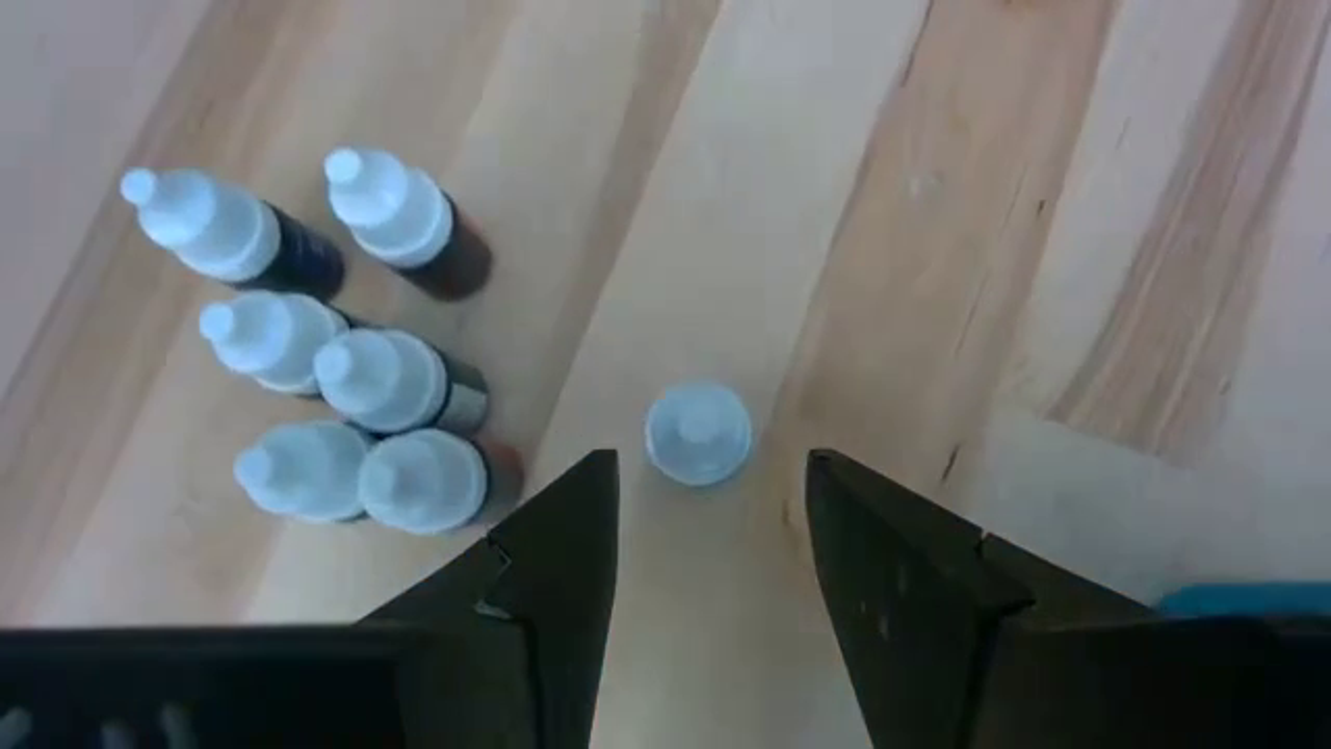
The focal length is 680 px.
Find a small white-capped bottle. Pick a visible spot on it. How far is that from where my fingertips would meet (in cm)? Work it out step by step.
Where the fingertips would meet: at (727, 489), depth ≈ 10.9 cm
Small white-capped bottle: at (265, 329), depth ≈ 11.0 cm
Forward = object depth − fingertip depth = 11.0 − 10.9 = 0.1 cm
Right of the fingertips ≈ -7.5 cm
Down from the fingertips ≈ -2.6 cm
Total distance = √(forward² + right² + down²) = √(0.1² + (-7.5)² + (-2.6)²) = 7.9 cm
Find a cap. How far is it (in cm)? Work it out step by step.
Location: (423, 469)
Edge pixels: (359, 495), (486, 470)
Apparent size = √((486 − 359)² + (495 − 470)²) = 129 px
Physical size ≈ 2.1 cm
Depth = focal length × physical size / apparent size = 680 × 2.1 / 129 = 11.1 cm
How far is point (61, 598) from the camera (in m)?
0.148
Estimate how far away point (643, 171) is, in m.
0.156
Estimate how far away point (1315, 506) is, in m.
0.133
